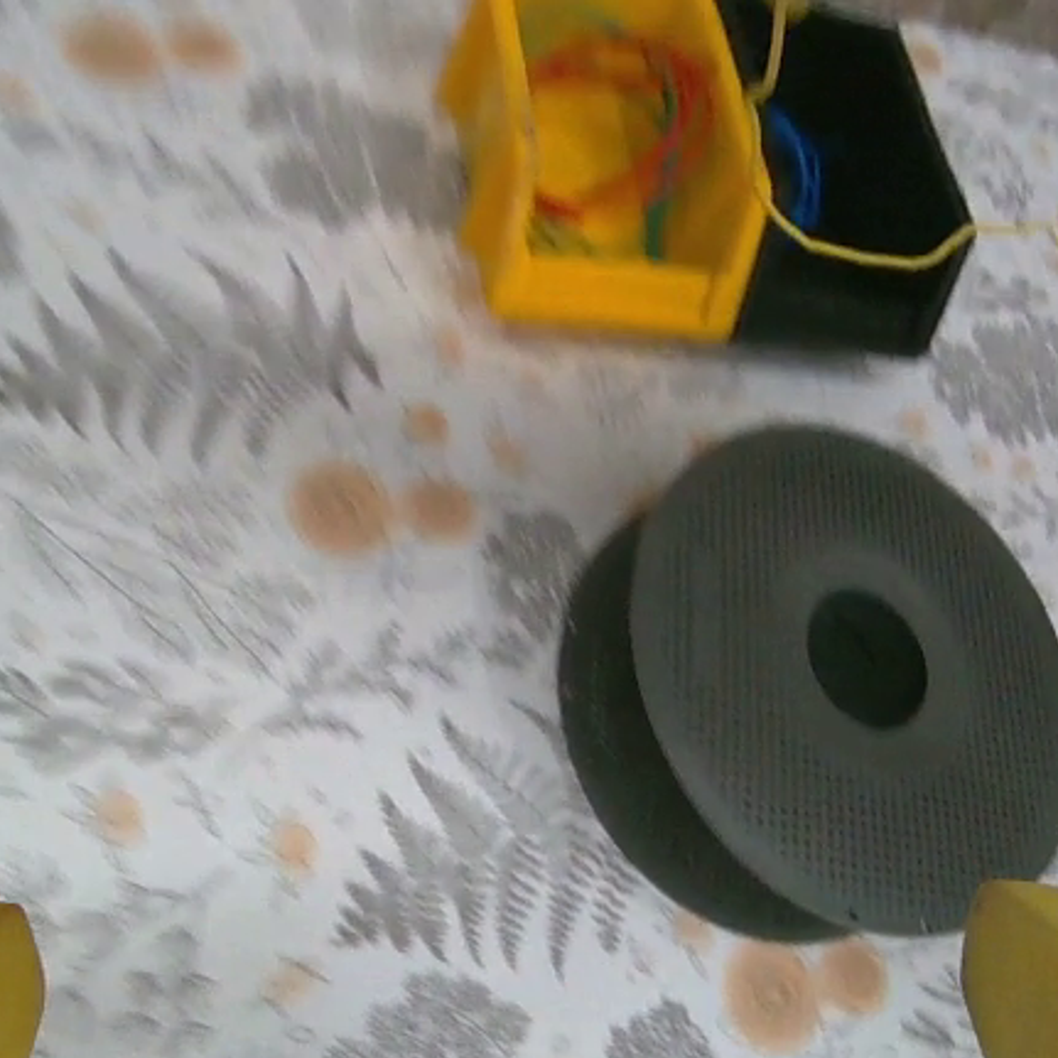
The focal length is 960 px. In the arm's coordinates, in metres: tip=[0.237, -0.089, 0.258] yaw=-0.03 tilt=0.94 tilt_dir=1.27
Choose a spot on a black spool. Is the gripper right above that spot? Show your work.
Black spool: at (835, 676)
Where the gripper would land: (225, 1007)
Error right in the image ≈ 0.218 m
Error up in the image ≈ 0.118 m
Image right, in the arm's axes = (cos(yaw), sin(yaw)) = (cos(-0.03), sin(-0.03)) = (1.000, -0.030)
Image up, in the arm's axes = (-sin(yaw), cos(yaw)) = (0.030, 1.000)
Move = error right × image right + error up × image up = 0.218 × (1.000, -0.030) + 0.118 × (0.030, 1.000) = (0.222, 0.111) m
Goal = tip + move = (0.237, -0.089) + (0.222, 0.111) = (0.459, 0.022) m
Length of the move = √(0.222² + 0.111²) = 0.248 m
Lined up (within 0.02 m)? 0.248 ≥ 0.02, so no
